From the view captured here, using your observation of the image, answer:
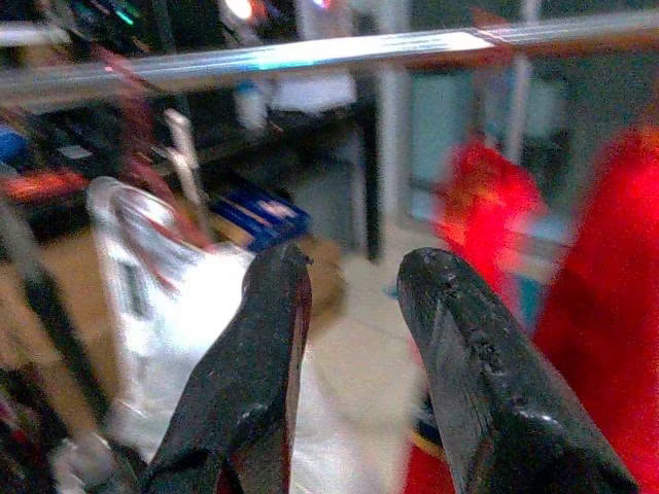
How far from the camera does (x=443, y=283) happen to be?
0.081 meters

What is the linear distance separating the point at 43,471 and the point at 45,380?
0.208 metres

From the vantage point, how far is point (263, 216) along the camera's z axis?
1083mm

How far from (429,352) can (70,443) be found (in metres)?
1.052

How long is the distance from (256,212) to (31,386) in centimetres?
60.9

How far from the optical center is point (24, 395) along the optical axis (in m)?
0.849

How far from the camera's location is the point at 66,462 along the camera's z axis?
0.857 meters

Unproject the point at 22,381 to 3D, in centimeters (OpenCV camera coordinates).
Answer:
(-61.1, 27.6, 82.6)

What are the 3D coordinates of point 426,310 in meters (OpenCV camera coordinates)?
(0.020, 0.014, 0.084)

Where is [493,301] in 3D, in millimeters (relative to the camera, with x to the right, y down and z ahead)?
(30, 11, 75)

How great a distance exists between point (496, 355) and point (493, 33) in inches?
9.56

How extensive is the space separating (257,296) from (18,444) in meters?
1.100

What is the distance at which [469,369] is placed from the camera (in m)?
0.065

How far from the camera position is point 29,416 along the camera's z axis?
0.884 metres

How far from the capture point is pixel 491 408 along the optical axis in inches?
2.34

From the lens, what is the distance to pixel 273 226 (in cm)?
106.0

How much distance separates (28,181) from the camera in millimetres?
832

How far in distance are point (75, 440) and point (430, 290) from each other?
1053 millimetres
